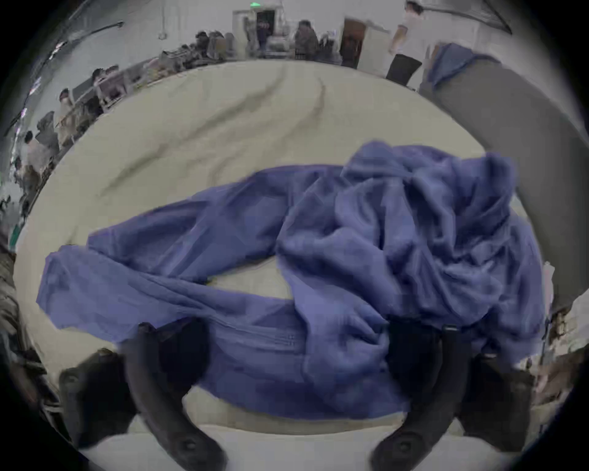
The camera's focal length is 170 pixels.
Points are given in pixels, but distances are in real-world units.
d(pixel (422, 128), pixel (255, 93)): 37.8 cm
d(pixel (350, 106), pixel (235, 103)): 20.9 cm
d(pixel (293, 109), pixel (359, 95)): 23.7 cm
